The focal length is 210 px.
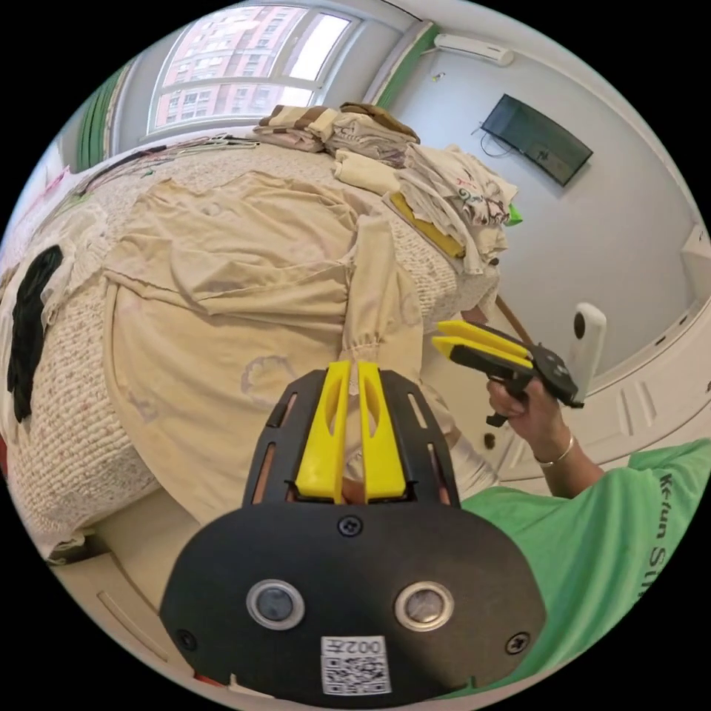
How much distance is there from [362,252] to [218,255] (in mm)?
207

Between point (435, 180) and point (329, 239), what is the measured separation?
1.145 ft

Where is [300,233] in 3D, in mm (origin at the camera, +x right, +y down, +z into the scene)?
(-103, -229, 322)

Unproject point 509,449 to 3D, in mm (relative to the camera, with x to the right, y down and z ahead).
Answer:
(905, 514, 1010)

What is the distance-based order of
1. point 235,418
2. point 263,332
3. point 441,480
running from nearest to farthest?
point 441,480
point 235,418
point 263,332

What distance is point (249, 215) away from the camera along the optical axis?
11.74 inches

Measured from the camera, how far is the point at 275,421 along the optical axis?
82mm

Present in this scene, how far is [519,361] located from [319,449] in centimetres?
19.7

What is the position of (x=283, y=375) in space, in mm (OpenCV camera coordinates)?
(-85, 14, 228)

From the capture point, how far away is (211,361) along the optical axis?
19.5 cm

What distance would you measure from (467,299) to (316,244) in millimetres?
562

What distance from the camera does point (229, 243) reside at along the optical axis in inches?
9.51

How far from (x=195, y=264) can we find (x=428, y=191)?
536 millimetres

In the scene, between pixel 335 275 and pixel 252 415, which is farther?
pixel 335 275

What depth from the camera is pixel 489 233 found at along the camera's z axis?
1.444 feet

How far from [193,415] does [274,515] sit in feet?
0.634

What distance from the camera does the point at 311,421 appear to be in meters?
0.083

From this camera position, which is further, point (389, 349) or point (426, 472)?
point (389, 349)

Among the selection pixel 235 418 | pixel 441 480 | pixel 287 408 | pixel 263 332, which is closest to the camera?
pixel 441 480

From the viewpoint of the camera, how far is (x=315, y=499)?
0.197 ft

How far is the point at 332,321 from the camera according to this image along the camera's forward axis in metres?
0.268

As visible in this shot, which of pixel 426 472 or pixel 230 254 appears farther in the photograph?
pixel 230 254

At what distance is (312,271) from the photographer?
0.249 meters
